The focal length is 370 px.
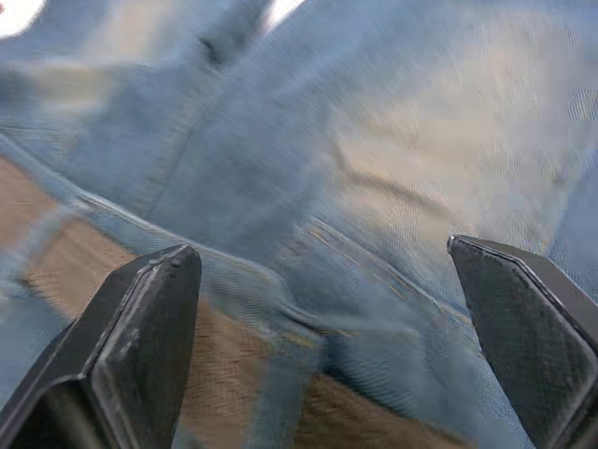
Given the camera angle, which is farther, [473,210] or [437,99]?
[437,99]

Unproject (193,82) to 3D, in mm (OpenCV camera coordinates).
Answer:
(-72, -95, 250)

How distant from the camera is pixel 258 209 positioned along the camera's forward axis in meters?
0.176

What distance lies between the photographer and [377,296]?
0.469ft

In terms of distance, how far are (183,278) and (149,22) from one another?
310 mm

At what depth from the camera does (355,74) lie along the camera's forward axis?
207 mm

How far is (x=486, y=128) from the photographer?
173 millimetres

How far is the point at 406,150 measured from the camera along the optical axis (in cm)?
17.5

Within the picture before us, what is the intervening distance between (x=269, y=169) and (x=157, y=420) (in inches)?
5.34

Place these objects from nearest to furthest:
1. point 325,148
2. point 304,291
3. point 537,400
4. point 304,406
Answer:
point 537,400 < point 304,406 < point 304,291 < point 325,148

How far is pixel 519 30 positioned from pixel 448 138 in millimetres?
91

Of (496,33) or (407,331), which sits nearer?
(407,331)

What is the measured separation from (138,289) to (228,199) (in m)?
0.114

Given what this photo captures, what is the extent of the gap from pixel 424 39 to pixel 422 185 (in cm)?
10.1

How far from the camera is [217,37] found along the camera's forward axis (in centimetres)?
27.0

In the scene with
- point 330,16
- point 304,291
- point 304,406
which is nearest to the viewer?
point 304,406

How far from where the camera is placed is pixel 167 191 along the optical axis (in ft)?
0.633

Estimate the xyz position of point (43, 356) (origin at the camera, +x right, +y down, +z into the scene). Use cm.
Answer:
(-4.2, 2.2, 6.0)

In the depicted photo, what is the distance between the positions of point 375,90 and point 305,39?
65 millimetres

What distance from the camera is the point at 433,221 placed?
0.501ft

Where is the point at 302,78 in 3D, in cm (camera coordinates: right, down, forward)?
(0.2, -8.4, 21.4)

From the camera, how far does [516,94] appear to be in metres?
0.181

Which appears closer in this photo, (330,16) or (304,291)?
(304,291)
